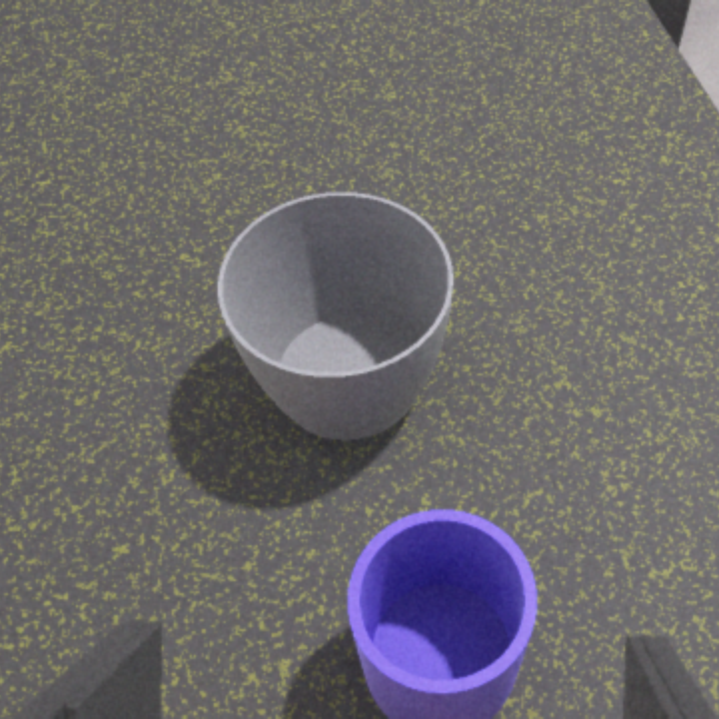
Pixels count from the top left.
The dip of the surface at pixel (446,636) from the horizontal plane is 0 degrees.
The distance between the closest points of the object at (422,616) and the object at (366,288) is 5.6 centimetres.
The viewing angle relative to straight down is 34 degrees.
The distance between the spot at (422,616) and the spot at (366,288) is 15.0 centimetres.
